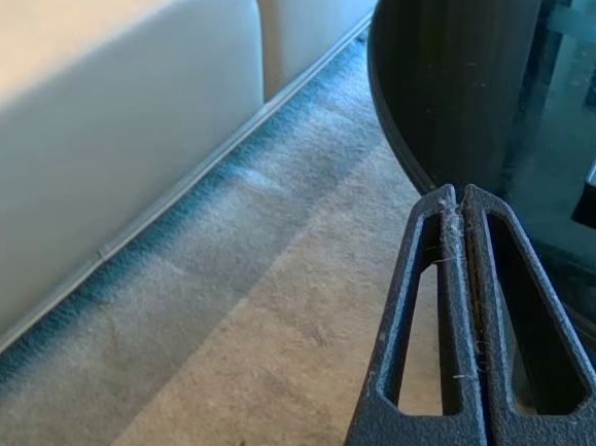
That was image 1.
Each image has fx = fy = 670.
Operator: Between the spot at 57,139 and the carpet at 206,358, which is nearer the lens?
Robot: The spot at 57,139.
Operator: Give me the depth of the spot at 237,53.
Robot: 1022 millimetres.
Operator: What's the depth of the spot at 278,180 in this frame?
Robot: 1232 millimetres.
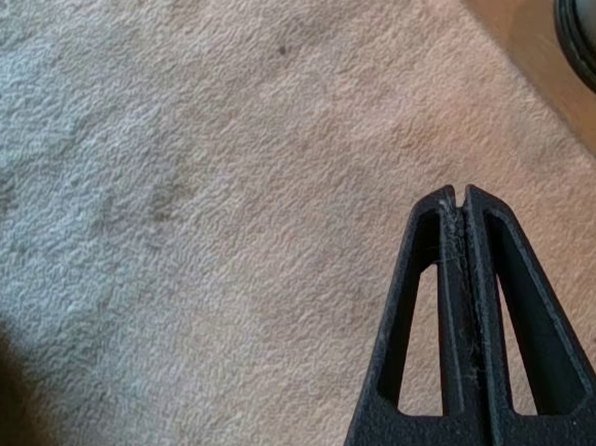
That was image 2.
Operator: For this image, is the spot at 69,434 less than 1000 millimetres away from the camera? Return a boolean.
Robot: True
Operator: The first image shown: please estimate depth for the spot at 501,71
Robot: 657 millimetres.
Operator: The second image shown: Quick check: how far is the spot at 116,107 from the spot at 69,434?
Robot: 332 millimetres.
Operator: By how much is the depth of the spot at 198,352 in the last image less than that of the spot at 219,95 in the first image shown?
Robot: 338 millimetres.
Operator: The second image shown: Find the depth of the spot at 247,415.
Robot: 672 millimetres.
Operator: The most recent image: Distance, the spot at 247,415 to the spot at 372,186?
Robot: 261 millimetres.
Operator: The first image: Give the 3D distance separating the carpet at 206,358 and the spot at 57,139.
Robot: 365 millimetres.
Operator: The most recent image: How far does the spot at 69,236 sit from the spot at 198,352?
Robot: 177 millimetres.
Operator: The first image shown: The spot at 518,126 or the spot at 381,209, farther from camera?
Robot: The spot at 381,209.
